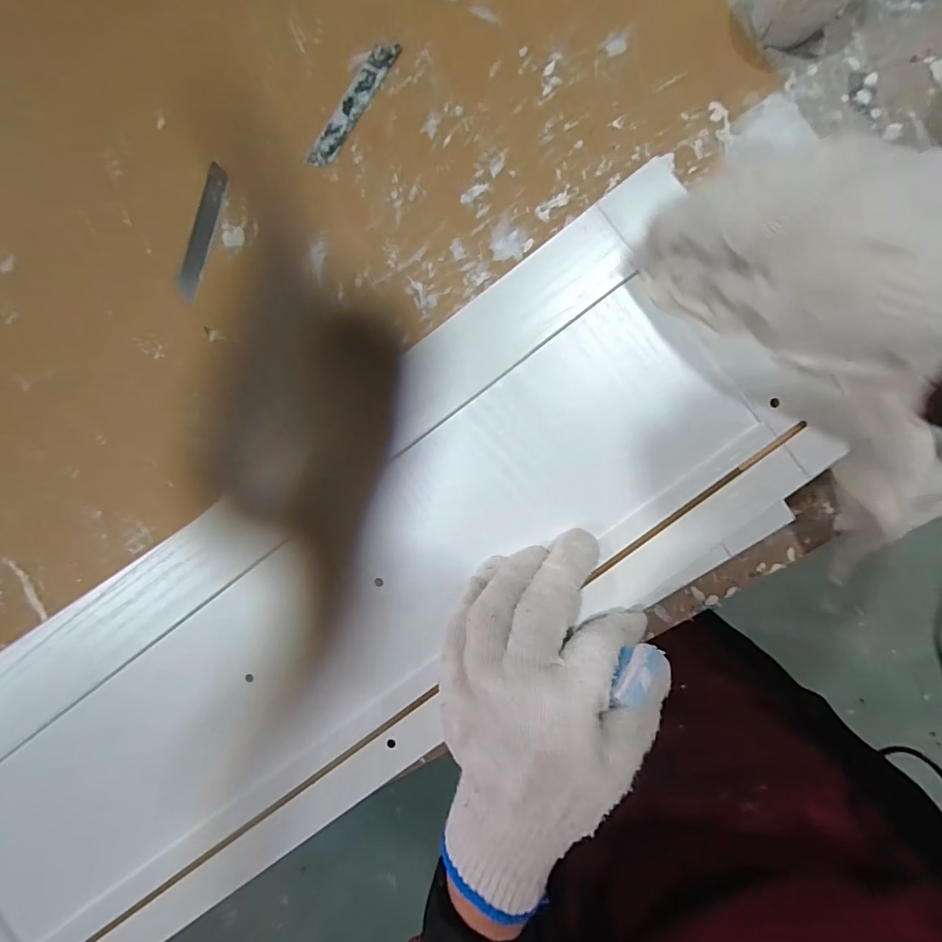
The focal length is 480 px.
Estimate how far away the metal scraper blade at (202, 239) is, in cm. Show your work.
Endpoints: (221, 167), (184, 297)
Physical size ≈ 9.7 cm
Apparent size = √((221 - 184)² + (297 - 167)²) = 135 px
Depth = focal length × physical size / apparent size = 480 × 9.7 / 135 = 34.5 cm
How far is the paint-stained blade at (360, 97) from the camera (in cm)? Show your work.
Endpoints: (389, 44), (313, 166)
Physical size ≈ 9.9 cm
Apparent size = √((389 - 313)² + (166 - 44)²) = 144 px
Depth = focal length × physical size / apparent size = 480 × 9.9 / 144 = 33.0 cm
